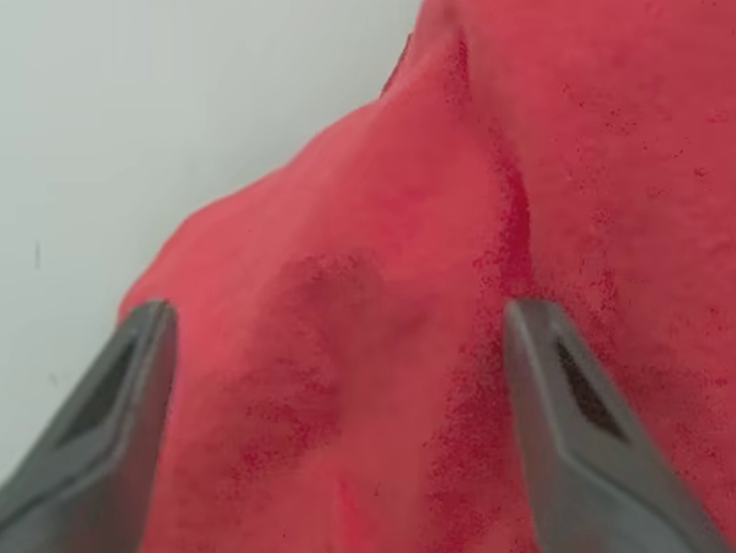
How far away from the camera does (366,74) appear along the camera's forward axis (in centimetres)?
99.7

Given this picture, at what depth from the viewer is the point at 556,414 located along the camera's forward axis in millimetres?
95

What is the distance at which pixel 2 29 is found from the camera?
57.9cm

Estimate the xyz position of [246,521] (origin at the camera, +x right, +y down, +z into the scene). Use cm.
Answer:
(-1.9, 3.8, 13.3)

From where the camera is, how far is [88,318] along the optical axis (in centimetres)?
65.9

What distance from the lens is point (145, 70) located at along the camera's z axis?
697 millimetres

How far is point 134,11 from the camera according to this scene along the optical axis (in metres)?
0.682

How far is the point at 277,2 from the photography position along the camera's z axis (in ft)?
2.753

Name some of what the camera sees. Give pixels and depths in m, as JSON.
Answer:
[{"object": "cloth", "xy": [703, 106], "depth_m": 0.116}]

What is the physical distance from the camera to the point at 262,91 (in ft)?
2.724
